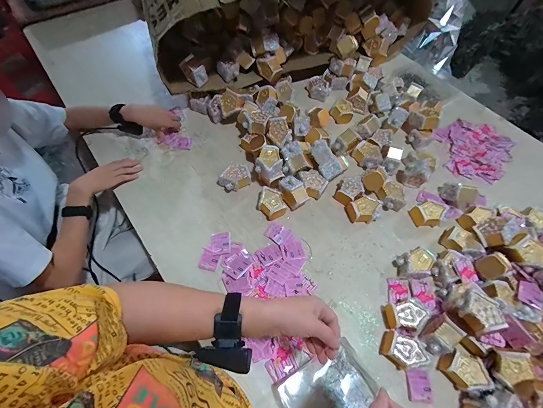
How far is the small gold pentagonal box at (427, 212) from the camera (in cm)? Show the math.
Opposite edges: (408, 211), (446, 211)
Real size ≈ 10.2 cm
Size in pixels = 446 - 408 = 38 px
Focal length ≈ 270 px
Distance from the camera = focal length * real size / size in pixels = 270 * 10.2 / 38 = 72.5 cm
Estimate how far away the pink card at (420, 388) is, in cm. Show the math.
Opposite edges: (418, 369), (418, 402)
Real size ≈ 6.8 cm
Size in pixels = 402 - 369 = 33 px
Distance from the camera = focal length * real size / size in pixels = 270 * 6.8 / 33 = 55.6 cm
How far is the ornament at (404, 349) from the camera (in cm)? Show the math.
Opposite edges: (381, 340), (430, 362)
Real size ≈ 11.4 cm
Size in pixels = sqrt((430 - 381)^2 + (362 - 340)^2) = 54 px
Distance from the camera = focal length * real size / size in pixels = 270 * 11.4 / 54 = 57.0 cm
